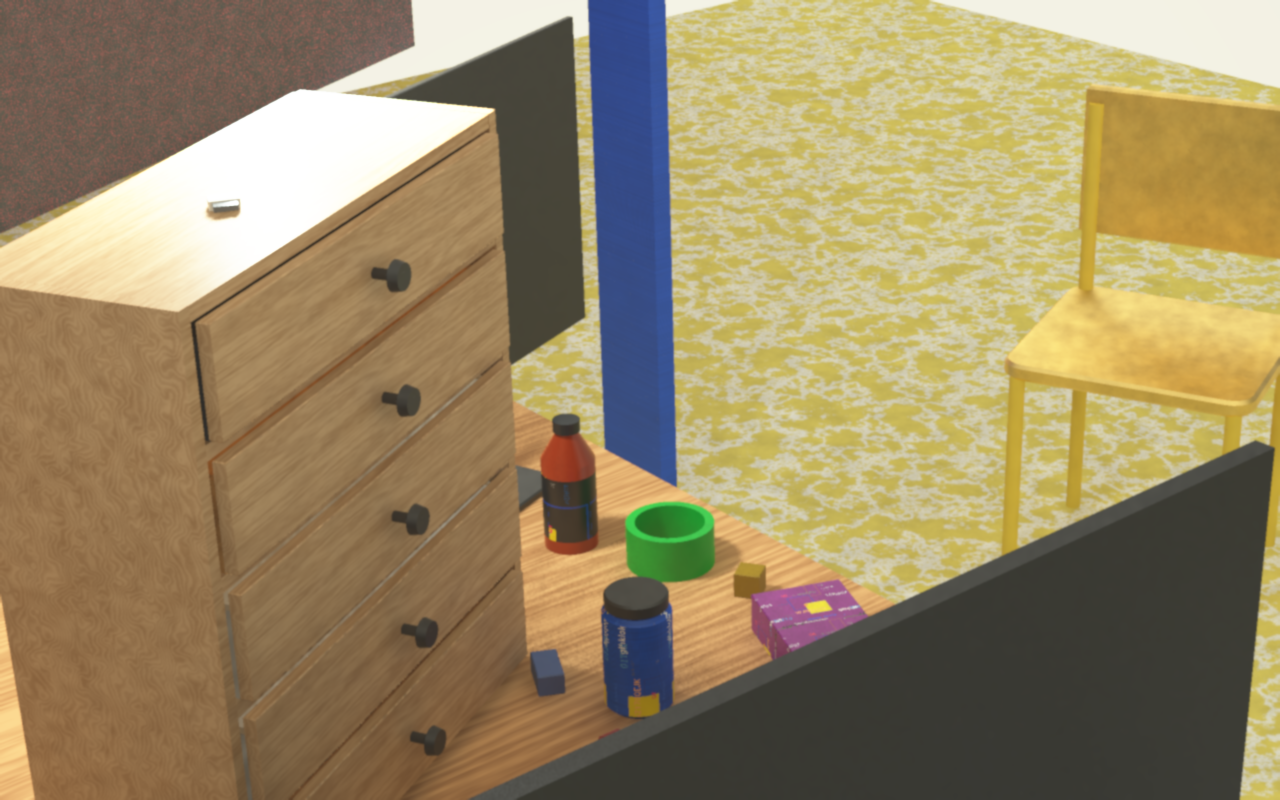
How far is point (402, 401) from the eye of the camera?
1833mm

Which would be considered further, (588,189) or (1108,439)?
(588,189)

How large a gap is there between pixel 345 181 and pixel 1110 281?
388.8 cm

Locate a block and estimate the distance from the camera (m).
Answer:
(547, 672), 2.159 m

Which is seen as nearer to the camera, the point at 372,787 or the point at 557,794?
the point at 557,794

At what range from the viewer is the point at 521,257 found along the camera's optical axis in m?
2.571

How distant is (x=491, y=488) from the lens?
6.842ft

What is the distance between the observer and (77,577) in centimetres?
171.8

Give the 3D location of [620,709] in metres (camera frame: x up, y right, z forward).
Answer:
(-0.294, -0.019, 2.116)

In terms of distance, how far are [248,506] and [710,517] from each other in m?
0.806

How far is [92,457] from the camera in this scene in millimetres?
1662

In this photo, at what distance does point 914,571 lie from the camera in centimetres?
415.4

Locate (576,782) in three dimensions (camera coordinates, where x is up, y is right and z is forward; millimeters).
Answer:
(-251, -42, 1462)

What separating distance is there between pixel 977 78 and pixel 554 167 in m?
4.686

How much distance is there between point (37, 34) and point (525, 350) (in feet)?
12.474

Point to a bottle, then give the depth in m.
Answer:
[569,489], 2.391 m

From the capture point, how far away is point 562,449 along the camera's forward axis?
2383mm

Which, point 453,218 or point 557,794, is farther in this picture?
point 453,218

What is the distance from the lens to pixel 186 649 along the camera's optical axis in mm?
1703
